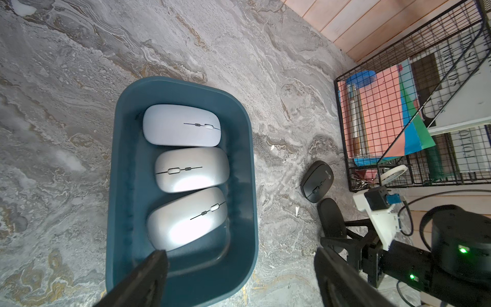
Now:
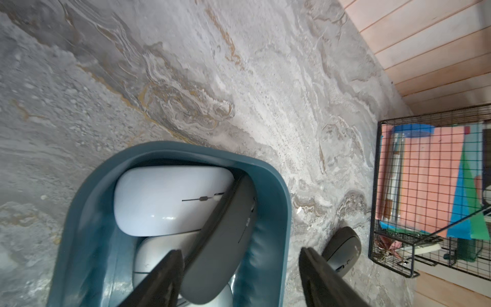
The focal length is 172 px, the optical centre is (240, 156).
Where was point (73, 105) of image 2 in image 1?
[104, 79]
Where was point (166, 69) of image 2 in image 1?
[156, 55]
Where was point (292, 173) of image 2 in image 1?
[261, 120]
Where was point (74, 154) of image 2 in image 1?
[108, 106]
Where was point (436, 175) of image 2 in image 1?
[388, 108]
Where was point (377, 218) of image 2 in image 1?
[350, 156]
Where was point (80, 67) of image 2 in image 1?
[105, 57]
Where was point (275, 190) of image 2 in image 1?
[237, 114]
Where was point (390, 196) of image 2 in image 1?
[355, 135]
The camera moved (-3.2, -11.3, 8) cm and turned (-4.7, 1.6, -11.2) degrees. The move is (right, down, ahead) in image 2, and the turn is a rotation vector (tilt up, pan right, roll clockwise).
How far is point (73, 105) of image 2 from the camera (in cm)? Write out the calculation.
Match in image 1: (104, 79)
Lens distortion: small
Corrected for the turn = (104, 79) rotated by (4.7, -1.6, 11.2) degrees = (110, 32)
Parallax in y = 32 - 105 = -73 px
Pixels from centre = 32 - 156 = -124 px
Depth = (focal length × move down - pixels from centre × move ahead) / parallax = (172 × (-11.3) - (-124) × 8) / (-73) = (-1943.6 - (-992)) / (-73) = -951.6 / (-73) = 13.0 cm
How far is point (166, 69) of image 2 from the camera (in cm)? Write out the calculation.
Match in image 1: (156, 55)
Lens distortion: small, but non-square pixels can throw off triangulation
Depth by eye ≈ 17.2 cm
